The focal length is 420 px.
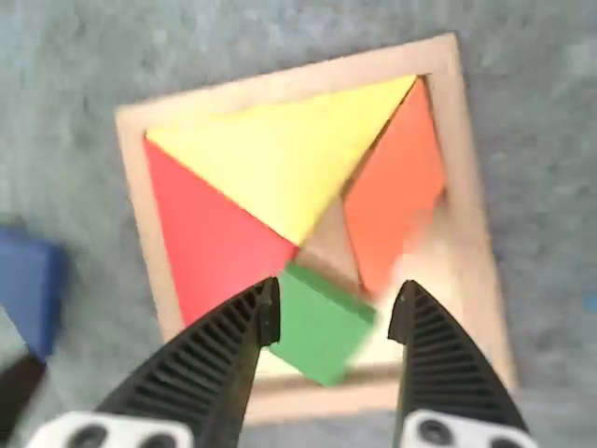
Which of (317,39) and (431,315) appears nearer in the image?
(431,315)

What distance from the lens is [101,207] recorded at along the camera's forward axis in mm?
169

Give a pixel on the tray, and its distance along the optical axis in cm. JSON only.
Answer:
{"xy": [281, 84], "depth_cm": 14.4}

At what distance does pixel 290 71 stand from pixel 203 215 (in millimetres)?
59

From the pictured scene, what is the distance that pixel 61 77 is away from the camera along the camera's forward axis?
6.56 inches

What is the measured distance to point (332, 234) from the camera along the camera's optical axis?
14.7cm

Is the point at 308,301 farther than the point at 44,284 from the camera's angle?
No

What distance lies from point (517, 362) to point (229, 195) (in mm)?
118

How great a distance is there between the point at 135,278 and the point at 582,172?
16.8 cm

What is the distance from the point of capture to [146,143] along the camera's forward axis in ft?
0.506

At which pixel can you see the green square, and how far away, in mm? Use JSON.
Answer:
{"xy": [322, 322], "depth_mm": 146}

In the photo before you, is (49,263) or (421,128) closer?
(421,128)

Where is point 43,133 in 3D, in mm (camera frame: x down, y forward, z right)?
(-37, 170, -106)

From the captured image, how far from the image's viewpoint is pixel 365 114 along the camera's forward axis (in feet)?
0.463

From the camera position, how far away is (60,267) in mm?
170

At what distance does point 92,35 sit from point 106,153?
4.5 cm

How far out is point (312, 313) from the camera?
0.145 meters

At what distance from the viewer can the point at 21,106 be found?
0.559ft

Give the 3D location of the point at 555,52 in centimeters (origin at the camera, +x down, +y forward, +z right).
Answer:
(-5.7, 13.9, 8.2)
